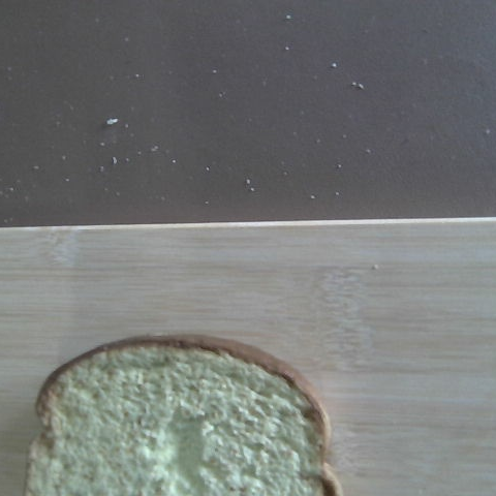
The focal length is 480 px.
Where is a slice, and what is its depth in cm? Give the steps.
Pixel: (168, 415)
Edges: (39, 415), (326, 415)
Size in the image = 326 - 39 = 287 px
Actual size ≈ 10.1 cm
Depth = focal length · actual size / size in the image = 480 · 10.1 / 287 = 16.9 cm
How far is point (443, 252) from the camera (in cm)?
17.2
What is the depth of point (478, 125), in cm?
18.9
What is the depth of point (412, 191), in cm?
19.2
